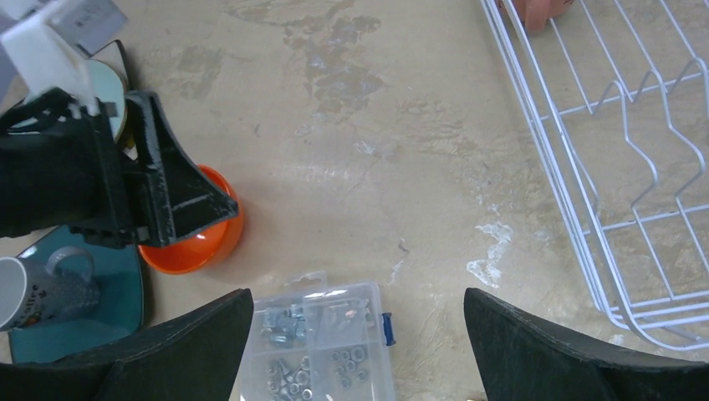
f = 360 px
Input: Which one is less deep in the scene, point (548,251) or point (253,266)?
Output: point (548,251)
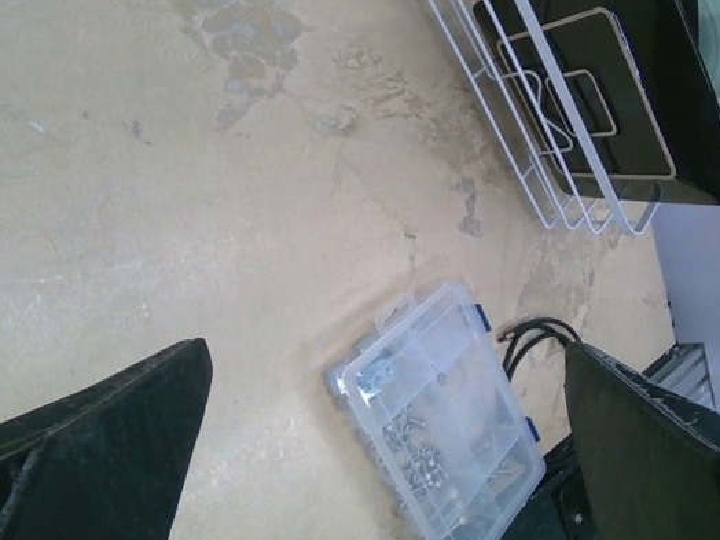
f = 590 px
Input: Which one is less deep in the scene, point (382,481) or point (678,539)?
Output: point (678,539)
